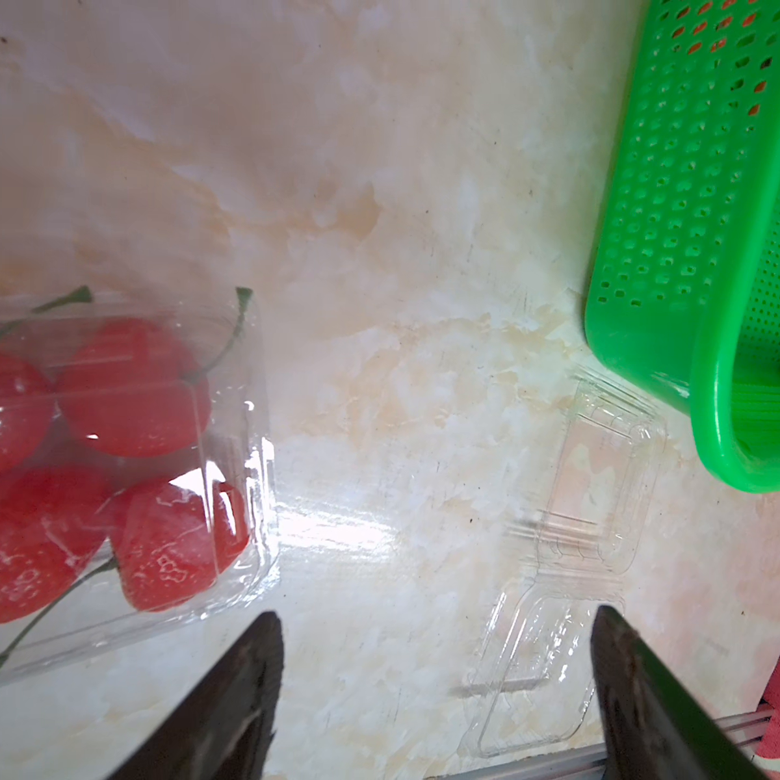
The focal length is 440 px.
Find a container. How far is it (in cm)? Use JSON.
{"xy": [51, 467], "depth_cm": 12.5}
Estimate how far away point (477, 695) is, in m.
0.283
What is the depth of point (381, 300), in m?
0.190
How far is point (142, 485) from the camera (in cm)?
12.8
